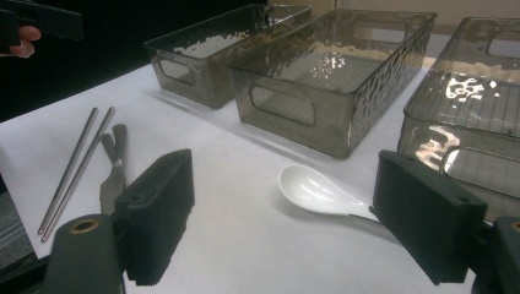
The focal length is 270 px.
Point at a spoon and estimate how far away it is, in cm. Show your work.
Position in the image: (309, 190)
Endpoints: (279, 174), (370, 220)
Size in pixels = √((370 − 279)² + (220 − 174)²) = 102 px
Real size ≈ 8.2 cm
Depth = focal length × real size / size in pixels = 270 × 8.2 / 102 = 21.7 cm
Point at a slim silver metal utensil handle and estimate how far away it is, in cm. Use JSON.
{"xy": [58, 211], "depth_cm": 26.6}
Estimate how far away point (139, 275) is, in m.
0.069
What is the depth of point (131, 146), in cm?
33.7
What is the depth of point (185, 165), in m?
0.090
